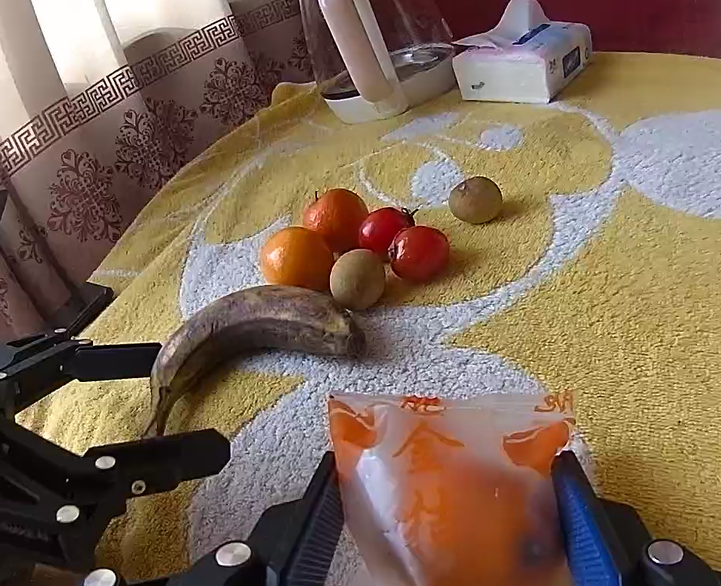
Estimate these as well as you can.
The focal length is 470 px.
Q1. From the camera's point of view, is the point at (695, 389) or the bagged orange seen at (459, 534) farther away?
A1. The point at (695, 389)

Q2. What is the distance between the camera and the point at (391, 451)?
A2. 10.1 cm

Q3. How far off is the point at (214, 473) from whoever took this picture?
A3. 16.1 cm

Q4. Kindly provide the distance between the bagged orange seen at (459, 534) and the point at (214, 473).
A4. 10.7 cm

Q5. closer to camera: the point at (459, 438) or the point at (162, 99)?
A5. The point at (459, 438)

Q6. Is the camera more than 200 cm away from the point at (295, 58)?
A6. No

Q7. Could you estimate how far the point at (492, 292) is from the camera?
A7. 20.7 cm

